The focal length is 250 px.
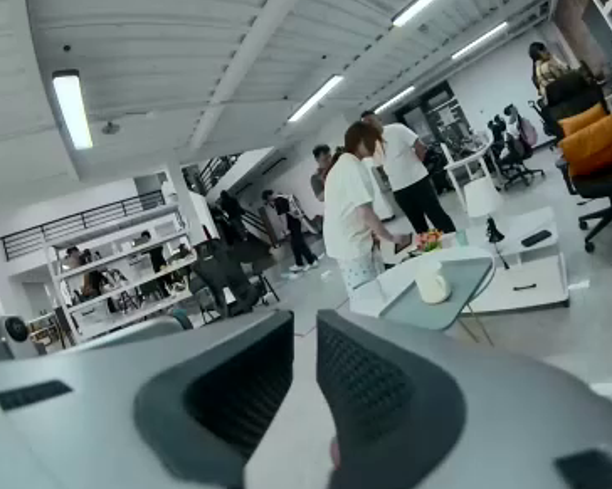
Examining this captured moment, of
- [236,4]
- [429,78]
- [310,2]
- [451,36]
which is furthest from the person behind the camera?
[429,78]

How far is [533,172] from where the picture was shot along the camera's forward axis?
128.45 inches

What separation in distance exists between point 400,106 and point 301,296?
4.675 m

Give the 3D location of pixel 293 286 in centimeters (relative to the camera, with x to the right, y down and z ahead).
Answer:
(-20.0, 68.0, 415.2)

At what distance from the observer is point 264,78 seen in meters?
2.935

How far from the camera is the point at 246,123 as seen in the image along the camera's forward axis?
13.310 ft

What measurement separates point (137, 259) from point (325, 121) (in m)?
4.230

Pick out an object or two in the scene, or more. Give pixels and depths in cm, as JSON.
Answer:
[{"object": "cup", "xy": [432, 284], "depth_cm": 66.0}, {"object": "tray", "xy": [464, 299], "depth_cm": 60.2}]

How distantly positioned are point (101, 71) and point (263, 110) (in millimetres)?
2633

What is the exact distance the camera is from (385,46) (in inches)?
119.67

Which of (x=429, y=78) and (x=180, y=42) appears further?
(x=429, y=78)

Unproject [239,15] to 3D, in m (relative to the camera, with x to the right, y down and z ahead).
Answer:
(-0.625, -2.063, 1.681)

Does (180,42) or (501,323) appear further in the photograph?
(180,42)

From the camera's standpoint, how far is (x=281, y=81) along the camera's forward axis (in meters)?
3.168

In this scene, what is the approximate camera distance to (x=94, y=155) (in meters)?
2.848

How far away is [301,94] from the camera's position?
3.870 metres

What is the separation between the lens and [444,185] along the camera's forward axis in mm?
5316

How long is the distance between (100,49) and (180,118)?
170.6cm
